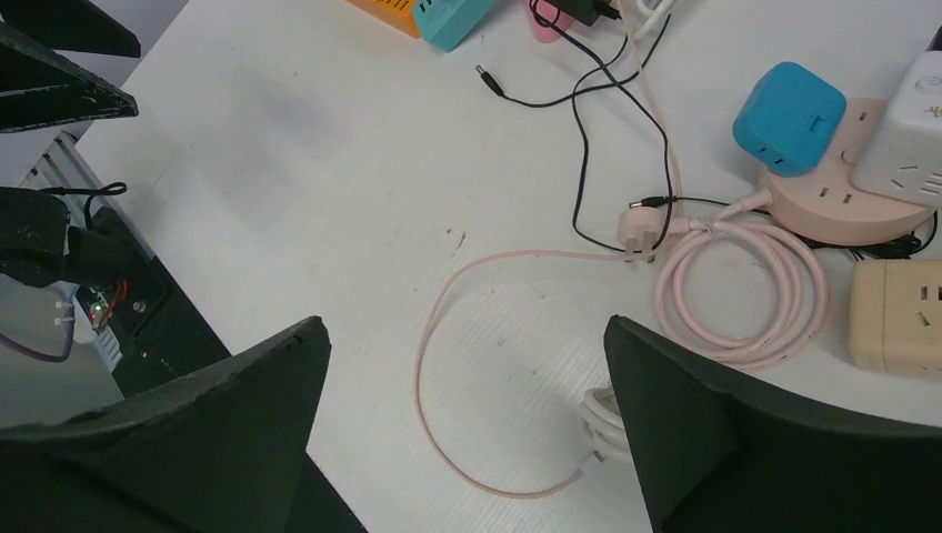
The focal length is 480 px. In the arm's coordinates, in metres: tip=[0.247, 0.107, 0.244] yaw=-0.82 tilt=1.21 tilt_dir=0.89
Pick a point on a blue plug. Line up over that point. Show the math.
Blue plug: pixel (790, 117)
Going straight down, the gripper lands at: (579, 383)
Gap right in the image: about 0.152 m
Gap up in the image: about 0.155 m
Image right, in the arm's axes = (cos(yaw), sin(yaw)) = (cos(-0.82), sin(-0.82)) = (0.682, -0.731)
Image up, in the arm's axes = (-sin(yaw), cos(yaw)) = (0.731, 0.682)
Move = gap right * image right + gap up * image up = 0.152 * (0.682, -0.731) + 0.155 * (0.731, 0.682) = (0.217, -0.005) m
New position = tip + move = (0.247, 0.107) + (0.217, -0.005) = (0.464, 0.102) m
Distance to move = sqrt(0.217^2 + (-0.005)^2) = 0.217 m
Lined up already (within 0.02 m)? 0.217 >= 0.02, so no
